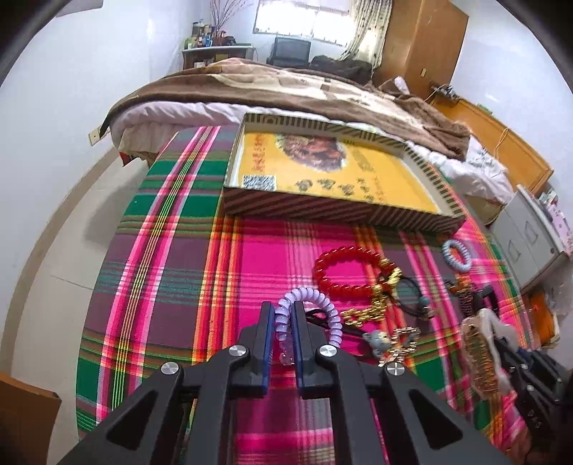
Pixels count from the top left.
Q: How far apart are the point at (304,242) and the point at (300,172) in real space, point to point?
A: 4 in
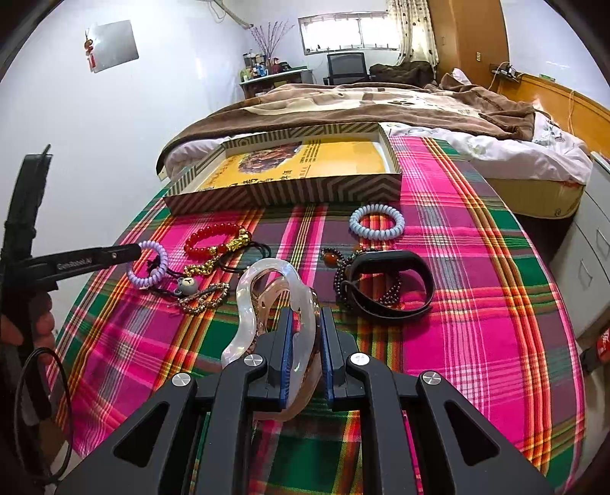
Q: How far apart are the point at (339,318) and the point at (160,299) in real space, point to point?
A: 7 in
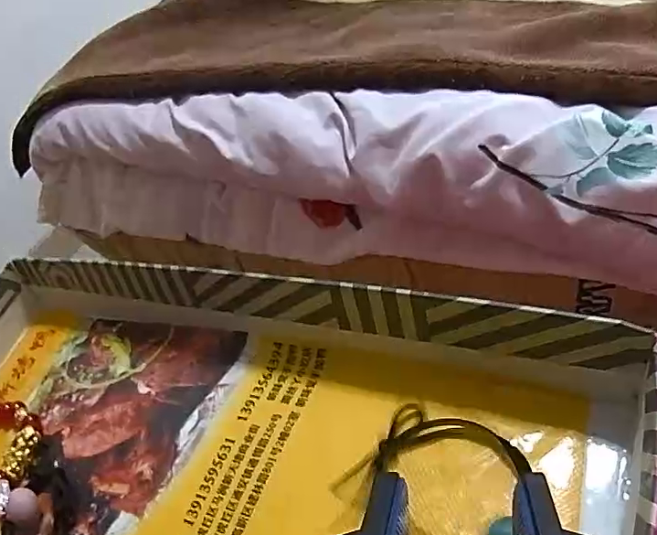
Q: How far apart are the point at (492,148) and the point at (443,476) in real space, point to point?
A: 12 in
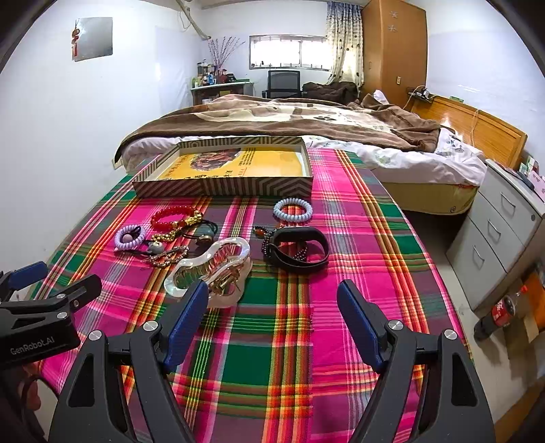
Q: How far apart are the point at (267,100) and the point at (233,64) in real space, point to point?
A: 48 in
